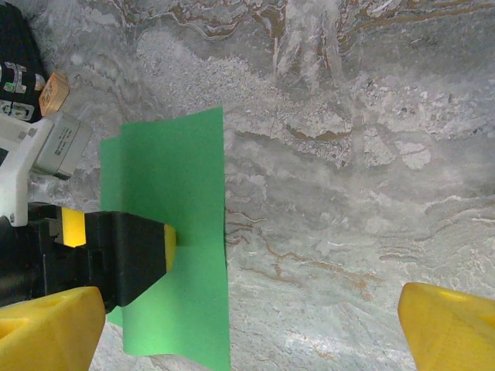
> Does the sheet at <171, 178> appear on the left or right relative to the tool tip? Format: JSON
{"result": "left"}
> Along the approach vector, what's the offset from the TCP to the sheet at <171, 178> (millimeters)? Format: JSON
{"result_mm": 164}
